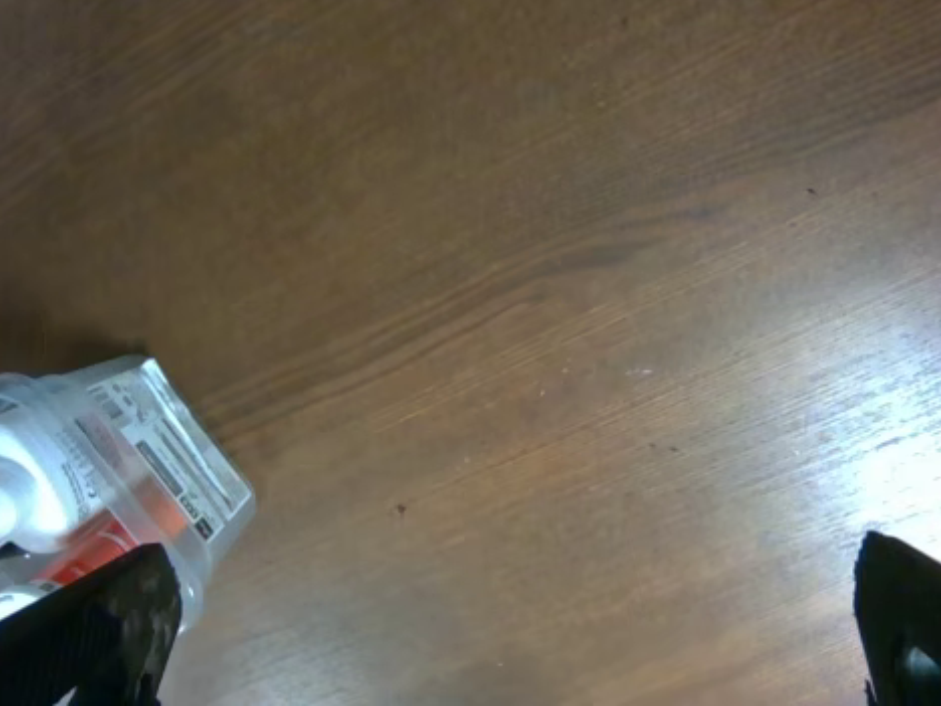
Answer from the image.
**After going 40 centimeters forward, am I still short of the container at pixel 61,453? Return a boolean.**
false

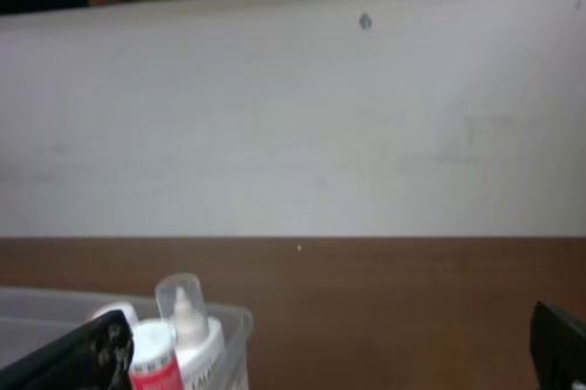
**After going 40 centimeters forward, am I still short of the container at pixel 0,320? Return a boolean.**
false

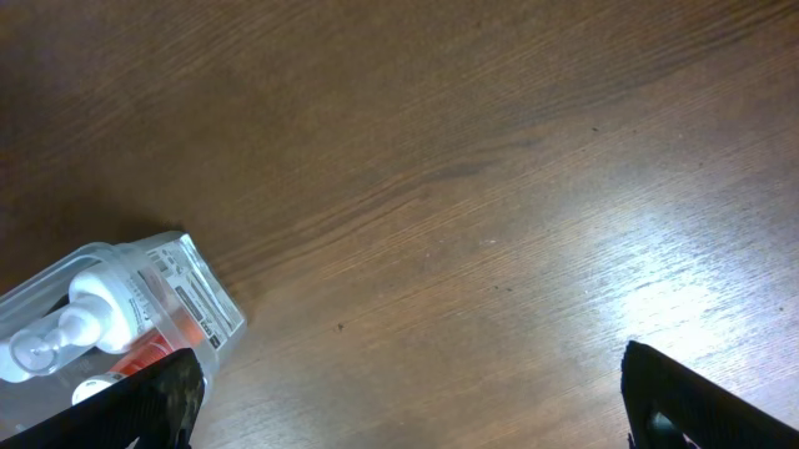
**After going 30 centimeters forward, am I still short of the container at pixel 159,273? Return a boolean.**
false

